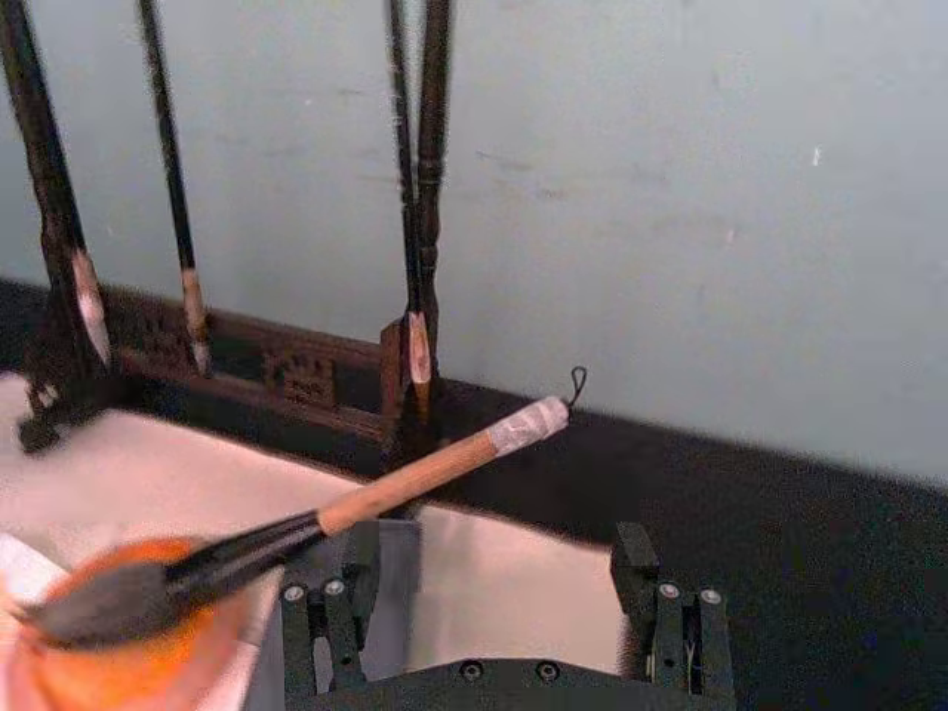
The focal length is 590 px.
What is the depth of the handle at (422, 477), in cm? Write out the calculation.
Actual size ~ 11.6 cm
Edges: (322, 527), (565, 407)
Apparent size = sqrt((565 - 322)**2 + (527 - 407)**2) = 271 px
Depth = focal length * actual size / apparent size = 590 * 11.6 / 271 = 25.3 cm
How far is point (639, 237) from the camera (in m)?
0.402
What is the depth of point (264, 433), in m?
0.406
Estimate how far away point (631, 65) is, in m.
0.358
